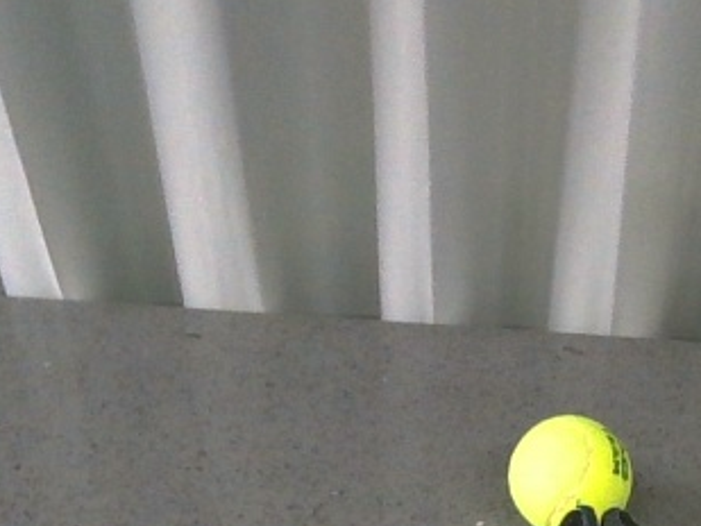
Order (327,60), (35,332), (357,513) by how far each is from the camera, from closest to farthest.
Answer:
(357,513), (327,60), (35,332)

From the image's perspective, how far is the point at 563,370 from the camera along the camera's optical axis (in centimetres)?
64.0

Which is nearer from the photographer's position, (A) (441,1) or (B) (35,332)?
(A) (441,1)

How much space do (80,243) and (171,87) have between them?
0.165 meters

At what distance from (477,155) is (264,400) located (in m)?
0.226

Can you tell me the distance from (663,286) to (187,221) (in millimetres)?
363

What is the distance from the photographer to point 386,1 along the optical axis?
1.969 feet

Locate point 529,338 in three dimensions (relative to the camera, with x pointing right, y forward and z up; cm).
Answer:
(13.8, 68.5, -5.8)

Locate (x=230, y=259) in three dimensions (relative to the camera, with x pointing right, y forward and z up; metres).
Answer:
(-0.089, 0.719, 0.001)

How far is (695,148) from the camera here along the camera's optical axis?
616 millimetres

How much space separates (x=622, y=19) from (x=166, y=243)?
0.387 m

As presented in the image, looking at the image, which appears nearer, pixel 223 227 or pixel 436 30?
pixel 436 30

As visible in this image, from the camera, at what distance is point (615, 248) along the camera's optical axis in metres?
0.646

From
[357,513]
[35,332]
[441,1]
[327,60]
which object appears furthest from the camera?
[35,332]

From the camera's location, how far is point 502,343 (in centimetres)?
67.8

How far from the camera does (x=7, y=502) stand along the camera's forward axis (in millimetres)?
532

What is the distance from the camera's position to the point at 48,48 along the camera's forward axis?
0.682 metres

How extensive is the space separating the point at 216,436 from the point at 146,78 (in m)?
0.256

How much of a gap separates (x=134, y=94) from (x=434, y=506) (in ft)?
1.217

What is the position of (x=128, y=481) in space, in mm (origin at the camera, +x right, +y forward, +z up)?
(-128, 543, -128)

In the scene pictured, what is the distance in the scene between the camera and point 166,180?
706 mm

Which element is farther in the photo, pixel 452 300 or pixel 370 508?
pixel 452 300

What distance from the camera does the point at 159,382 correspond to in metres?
0.641
